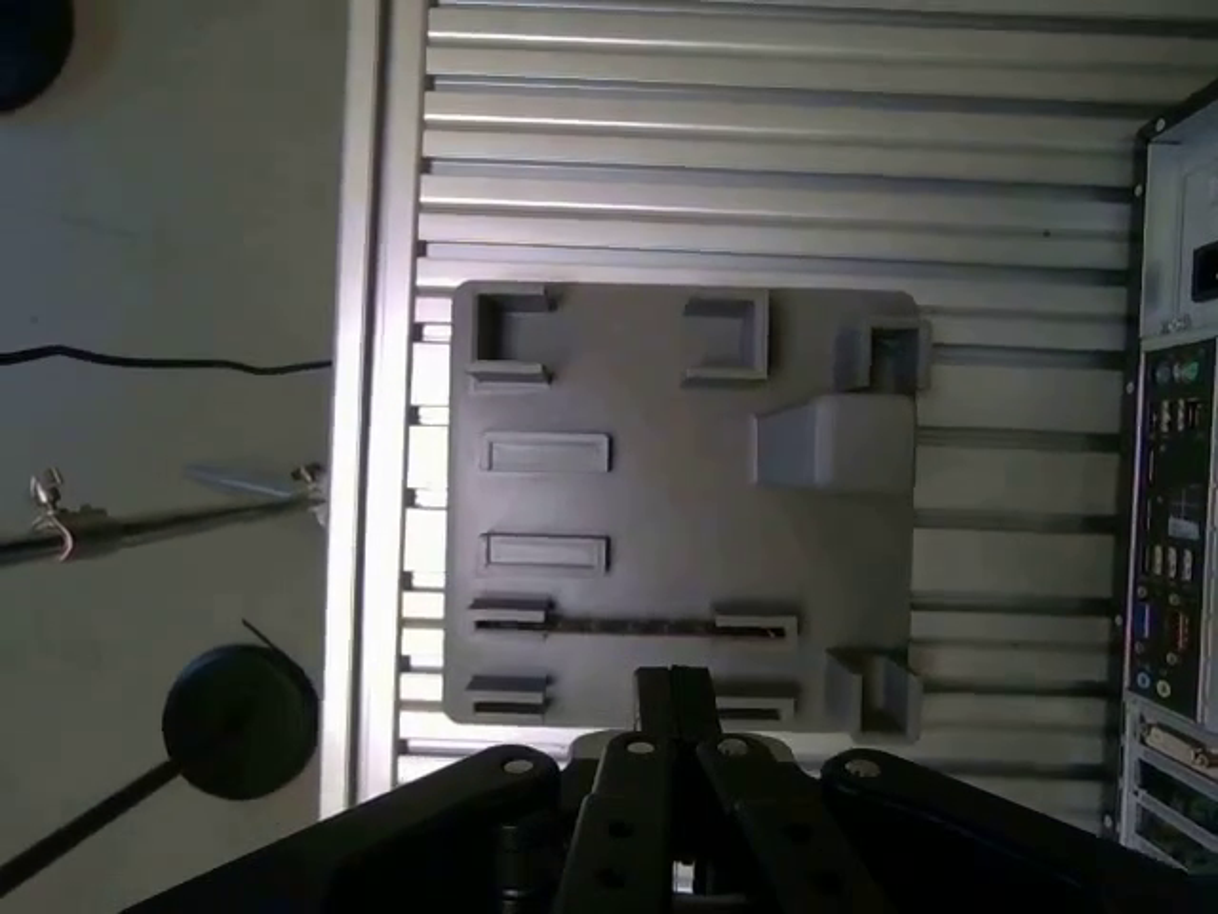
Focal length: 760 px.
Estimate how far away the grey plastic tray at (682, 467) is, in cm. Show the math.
Real span ≈ 21.5 cm
Edge pixels: (450, 504), (912, 516)
Span in pixels = √((912 - 450)² + (516 - 504)²) = 462 px
Distance from the camera = focal length · real span / span in pixels = 760 · 21.5 / 462 = 35.4 cm
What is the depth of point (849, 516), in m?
0.350
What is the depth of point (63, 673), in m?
1.164
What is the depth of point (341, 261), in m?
0.359
